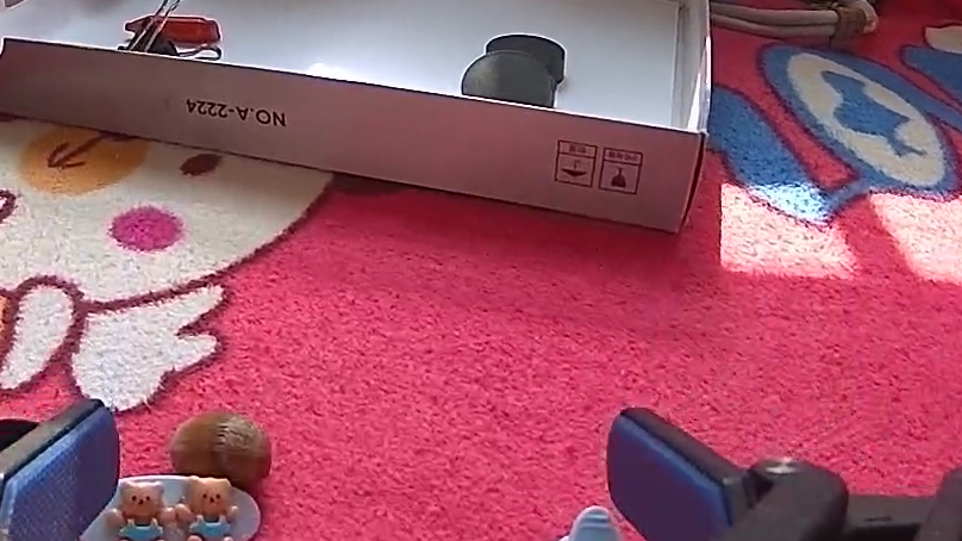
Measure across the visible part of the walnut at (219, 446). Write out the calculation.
True size ~ 2.2 cm
Edges: (173, 432), (270, 462)
Apparent size = sqrt((270 - 173)**2 + (462 - 432)**2) = 102 px
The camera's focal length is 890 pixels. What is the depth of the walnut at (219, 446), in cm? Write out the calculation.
Distance = focal length * true size / apparent size = 890 * 2.2 / 102 = 19.2 cm
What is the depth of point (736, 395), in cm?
20.3
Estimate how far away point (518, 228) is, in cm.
26.6
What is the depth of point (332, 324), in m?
0.23
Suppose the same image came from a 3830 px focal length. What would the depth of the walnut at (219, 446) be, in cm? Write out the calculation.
Distance = focal length * true size / apparent size = 3830 * 2.2 / 102 = 82.6 cm
